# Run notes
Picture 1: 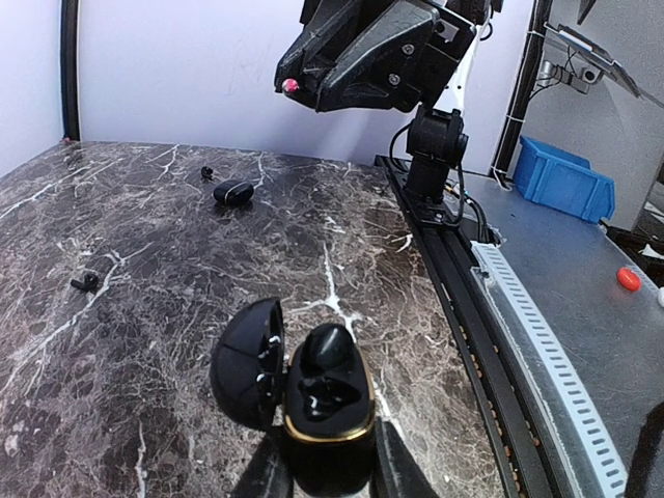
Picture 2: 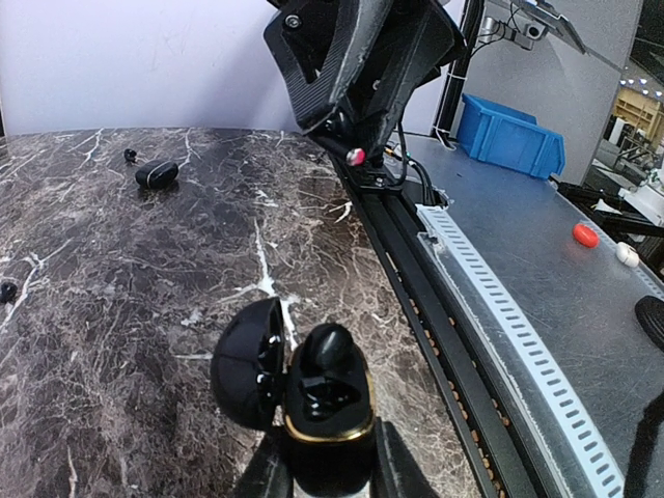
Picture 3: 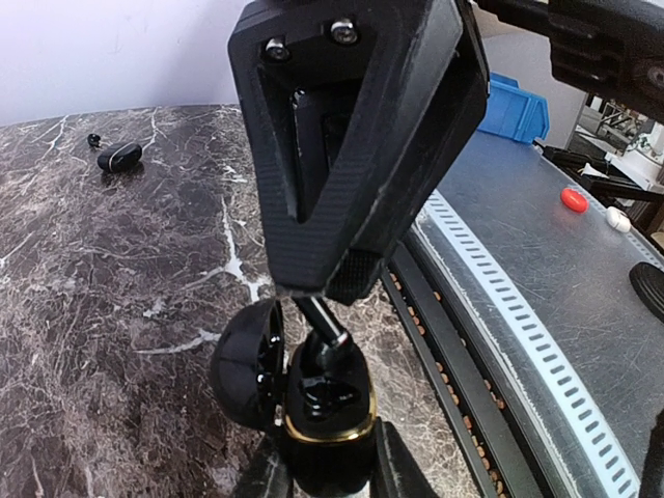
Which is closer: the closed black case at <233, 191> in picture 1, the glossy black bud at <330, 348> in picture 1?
Should be the glossy black bud.
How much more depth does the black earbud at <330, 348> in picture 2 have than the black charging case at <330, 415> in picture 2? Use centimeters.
My estimate is 2.2 cm.
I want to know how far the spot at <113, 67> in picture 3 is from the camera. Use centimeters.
52.2 cm, roughly.
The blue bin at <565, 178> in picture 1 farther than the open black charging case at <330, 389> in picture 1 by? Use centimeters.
by 54.0 cm
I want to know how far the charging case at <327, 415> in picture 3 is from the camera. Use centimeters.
7.2 cm, roughly.
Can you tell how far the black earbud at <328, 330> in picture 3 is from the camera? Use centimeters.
8.6 cm or so.
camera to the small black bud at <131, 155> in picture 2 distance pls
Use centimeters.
Estimated at 44.8 cm.
